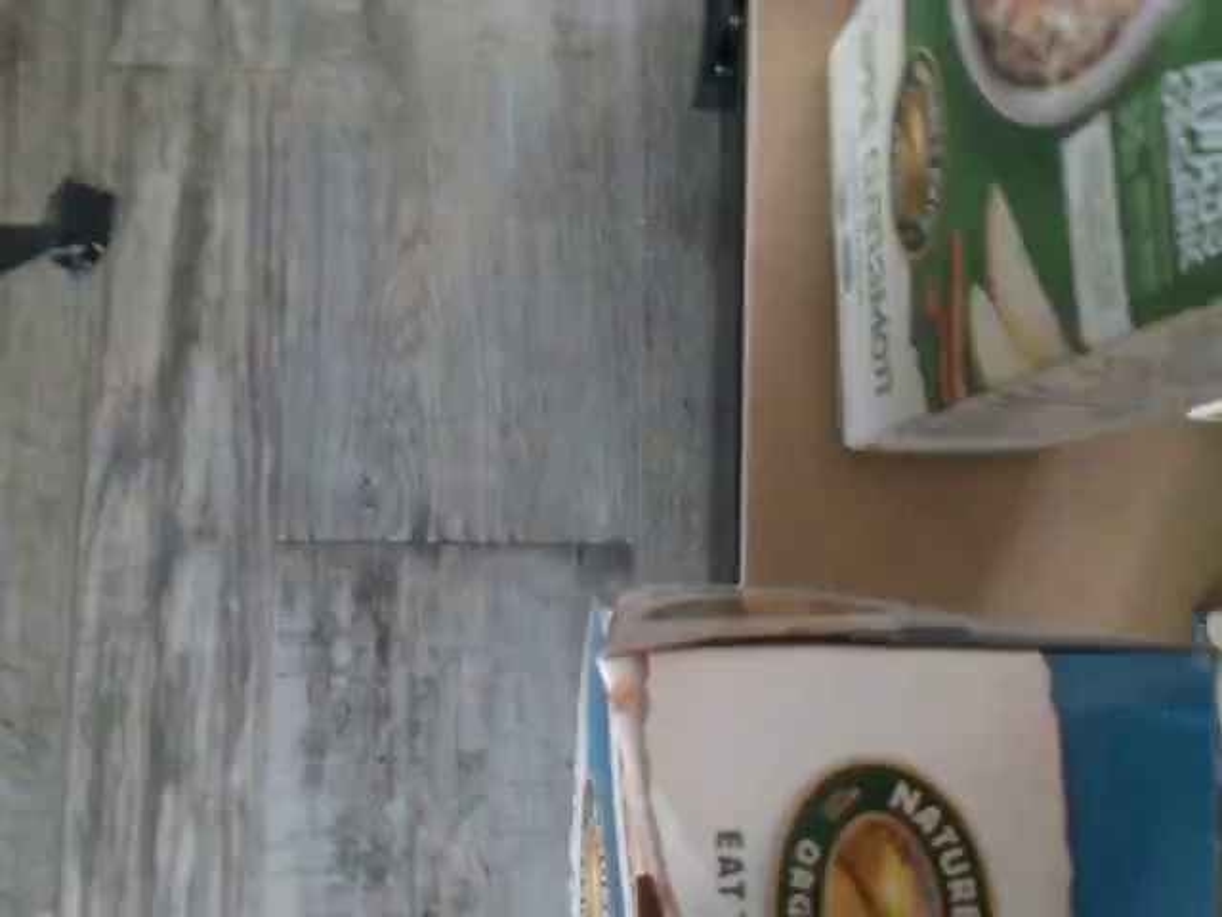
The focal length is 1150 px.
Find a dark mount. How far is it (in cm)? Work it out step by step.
Location: (73, 234)
Edges: (57, 262), (58, 187)
Apparent size = sqrt((58 - 57)**2 + (262 - 187)**2) = 75 px
Actual size ~ 2.8 cm
Distance = focal length * actual size / apparent size = 1150 * 2.8 / 75 = 42.9 cm
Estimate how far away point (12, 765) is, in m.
0.408
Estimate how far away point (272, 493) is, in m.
0.423
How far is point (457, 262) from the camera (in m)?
0.438
